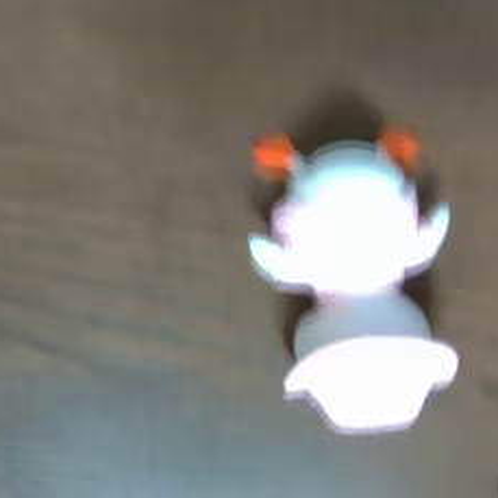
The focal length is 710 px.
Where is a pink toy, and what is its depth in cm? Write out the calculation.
Position in the image: (353, 242)
Opposite edges: (346, 142), (359, 431)
Apparent size = sqrt((359 - 346)^2 + (431 - 142)^2) = 289 px
True size: about 11.1 cm
Depth = focal length * true size / apparent size = 710 * 11.1 / 289 = 27.3 cm
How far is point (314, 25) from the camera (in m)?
0.297
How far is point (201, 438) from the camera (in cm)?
31.1
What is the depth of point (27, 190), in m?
0.299
